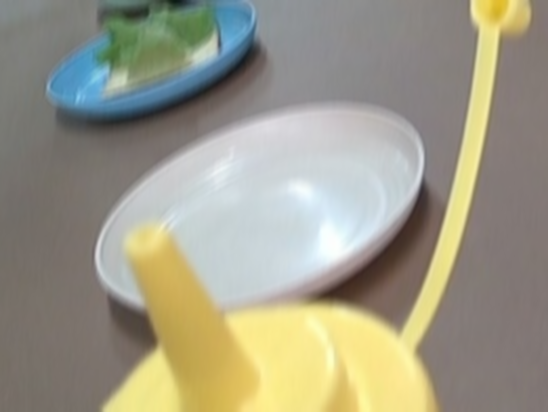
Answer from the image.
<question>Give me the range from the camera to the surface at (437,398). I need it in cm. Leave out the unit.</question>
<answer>33.6</answer>
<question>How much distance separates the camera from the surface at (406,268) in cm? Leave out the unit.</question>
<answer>41.6</answer>
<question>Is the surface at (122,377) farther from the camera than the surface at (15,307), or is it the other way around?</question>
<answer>surface at (15,307)</answer>
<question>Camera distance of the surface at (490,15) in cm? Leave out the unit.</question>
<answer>17.0</answer>
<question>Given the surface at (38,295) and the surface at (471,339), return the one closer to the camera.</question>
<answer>surface at (471,339)</answer>
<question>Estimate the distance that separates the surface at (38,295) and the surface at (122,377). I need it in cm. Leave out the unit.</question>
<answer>12.1</answer>
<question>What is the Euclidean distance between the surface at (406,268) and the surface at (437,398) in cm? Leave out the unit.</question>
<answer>9.4</answer>
